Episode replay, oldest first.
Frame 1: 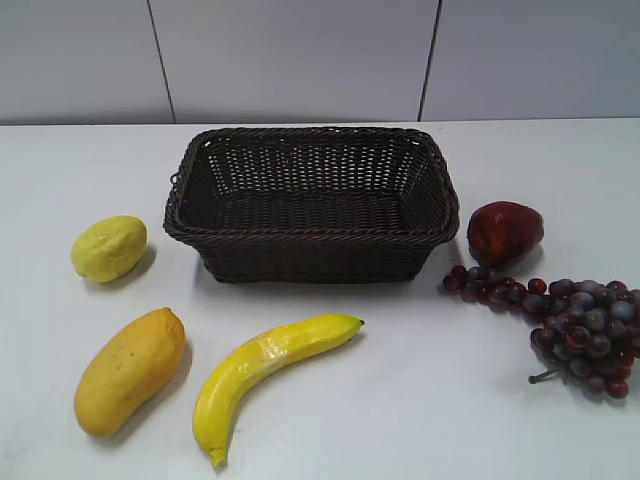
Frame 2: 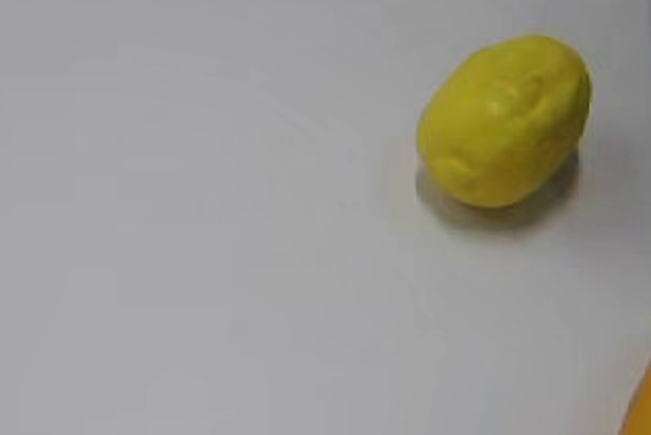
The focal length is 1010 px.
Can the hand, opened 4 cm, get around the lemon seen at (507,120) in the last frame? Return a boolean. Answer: False
